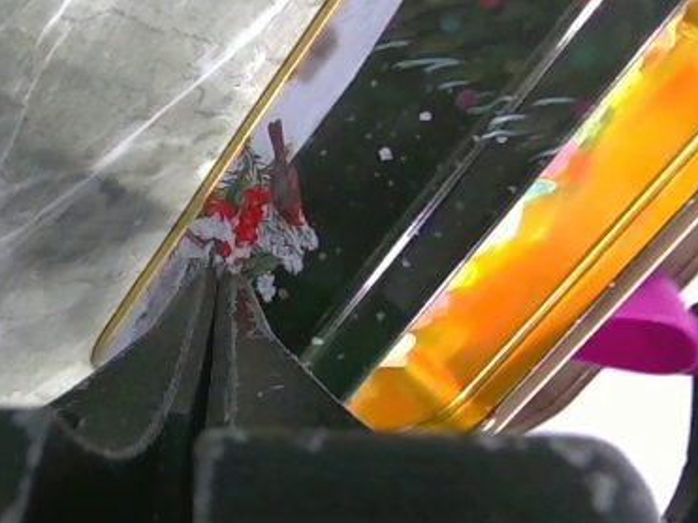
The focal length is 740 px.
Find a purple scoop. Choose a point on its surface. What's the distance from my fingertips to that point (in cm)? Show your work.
Where the fingertips would meet: at (222, 288), depth: about 14.9 cm
Purple scoop: at (640, 332), depth: about 32.2 cm
Forward = object depth - fingertip depth = 32.2 - 14.9 = 17.3 cm
Right of the fingertips: about 17.7 cm
Down from the fingertips: about 4.0 cm
Total distance = sqrt(forward^2 + right^2 + down^2) = sqrt(17.3^2 + 17.7^2 + 4.0^2) = 25.1 cm
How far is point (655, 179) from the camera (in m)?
0.257
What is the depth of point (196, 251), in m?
0.161
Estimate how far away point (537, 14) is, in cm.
12.1
